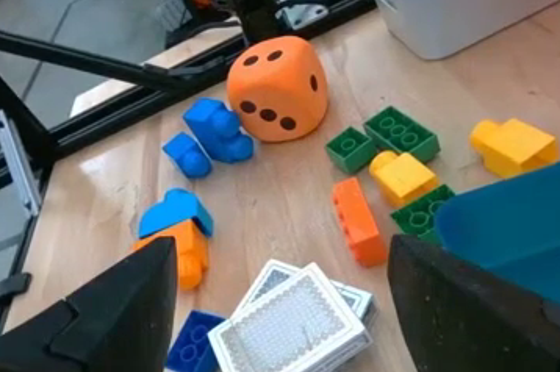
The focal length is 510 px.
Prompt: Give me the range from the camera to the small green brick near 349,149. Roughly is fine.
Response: 44 cm

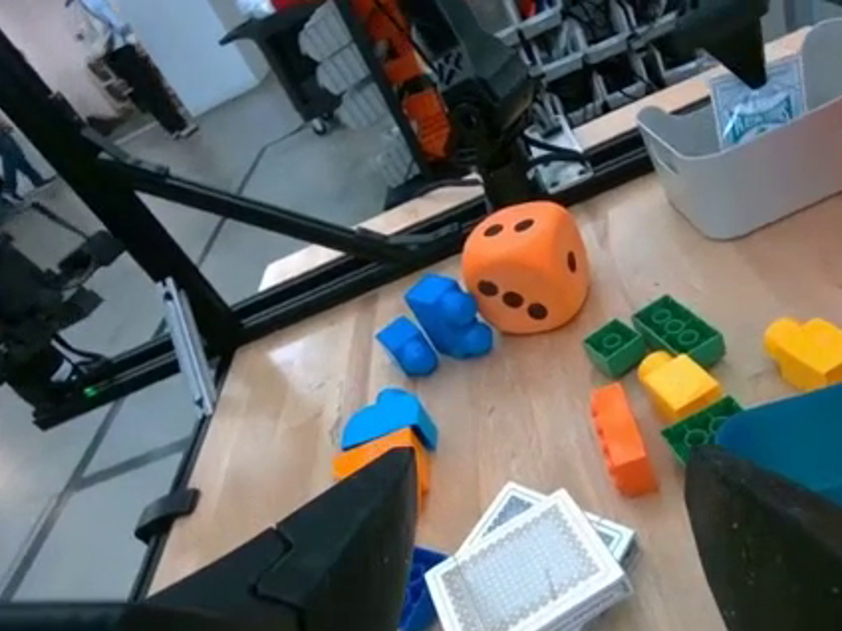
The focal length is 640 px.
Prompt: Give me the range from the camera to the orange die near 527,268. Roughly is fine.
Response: 49 cm

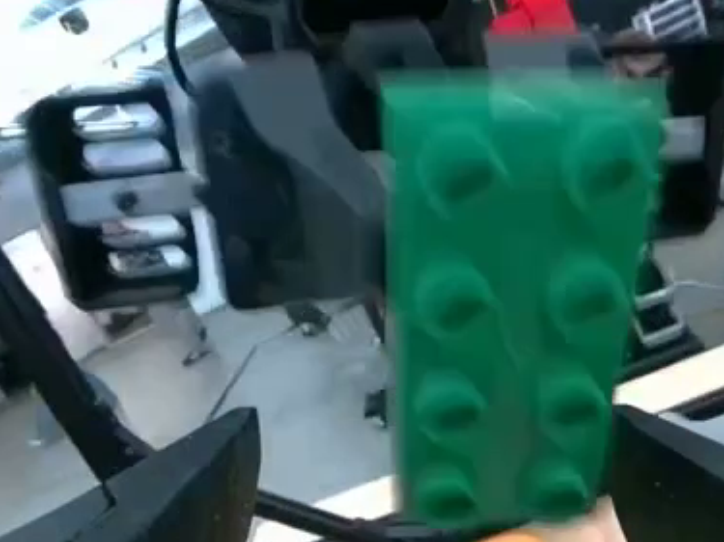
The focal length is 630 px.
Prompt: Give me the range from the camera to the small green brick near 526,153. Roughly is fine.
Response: 8 cm

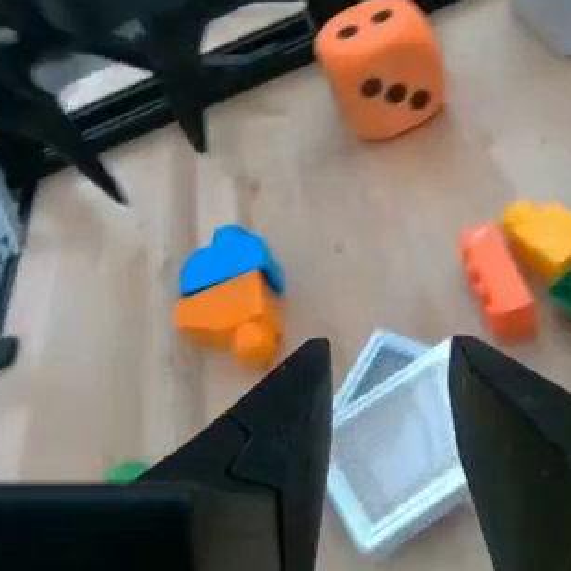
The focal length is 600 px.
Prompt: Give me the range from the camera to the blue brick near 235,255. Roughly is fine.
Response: 41 cm

